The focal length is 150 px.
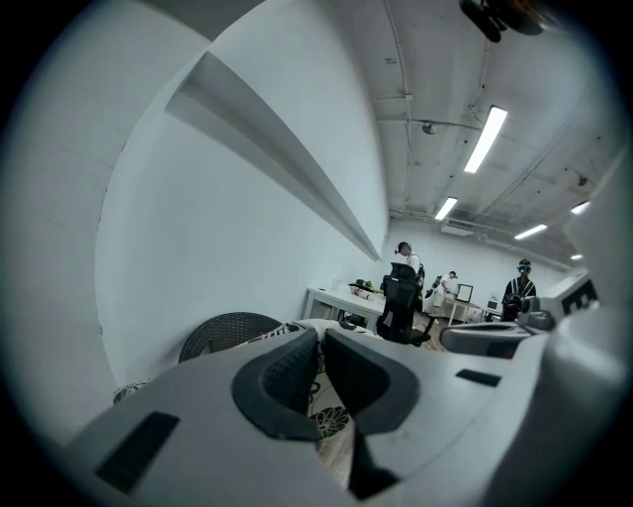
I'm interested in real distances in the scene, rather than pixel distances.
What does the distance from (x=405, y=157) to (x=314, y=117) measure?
252.3 centimetres

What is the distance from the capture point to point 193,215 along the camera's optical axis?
0.426m

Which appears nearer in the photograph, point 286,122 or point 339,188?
point 286,122

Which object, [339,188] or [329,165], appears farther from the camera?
[339,188]

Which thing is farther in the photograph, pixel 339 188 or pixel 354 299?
pixel 354 299

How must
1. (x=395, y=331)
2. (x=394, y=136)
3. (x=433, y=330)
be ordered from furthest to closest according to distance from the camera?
1. (x=433, y=330)
2. (x=394, y=136)
3. (x=395, y=331)

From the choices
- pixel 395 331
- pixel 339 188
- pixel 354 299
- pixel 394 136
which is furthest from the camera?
pixel 394 136

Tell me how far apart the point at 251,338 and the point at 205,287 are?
0.324 meters

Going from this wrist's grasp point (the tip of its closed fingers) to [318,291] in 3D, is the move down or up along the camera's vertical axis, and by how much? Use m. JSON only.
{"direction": "down", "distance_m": 0.253}

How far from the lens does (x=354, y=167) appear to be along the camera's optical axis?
1.191 m

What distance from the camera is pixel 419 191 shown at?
3.245m

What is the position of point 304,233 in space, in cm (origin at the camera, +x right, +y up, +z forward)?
(-10.4, 14.0, 103.1)

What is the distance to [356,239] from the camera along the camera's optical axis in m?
2.203

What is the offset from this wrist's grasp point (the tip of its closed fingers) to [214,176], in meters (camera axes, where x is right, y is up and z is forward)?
(-0.402, 0.341, 0.347)

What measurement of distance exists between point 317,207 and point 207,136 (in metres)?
0.848

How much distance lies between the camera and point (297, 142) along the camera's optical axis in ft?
1.925

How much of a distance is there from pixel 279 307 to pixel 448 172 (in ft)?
12.563

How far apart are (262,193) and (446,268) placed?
5315mm

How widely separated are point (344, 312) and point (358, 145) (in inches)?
89.31

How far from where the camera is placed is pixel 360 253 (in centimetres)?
254.9

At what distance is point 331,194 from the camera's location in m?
1.078

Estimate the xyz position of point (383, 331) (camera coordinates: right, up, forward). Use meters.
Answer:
(0.702, -0.853, 1.448)

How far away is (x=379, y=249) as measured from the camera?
353.6 cm

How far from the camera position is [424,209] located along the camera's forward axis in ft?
12.858

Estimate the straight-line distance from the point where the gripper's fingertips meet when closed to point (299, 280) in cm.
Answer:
99.4

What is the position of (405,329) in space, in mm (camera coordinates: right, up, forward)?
(872, -771, 1294)

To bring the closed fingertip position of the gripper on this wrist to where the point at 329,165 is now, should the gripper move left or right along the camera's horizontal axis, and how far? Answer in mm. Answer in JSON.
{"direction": "right", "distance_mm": 59}
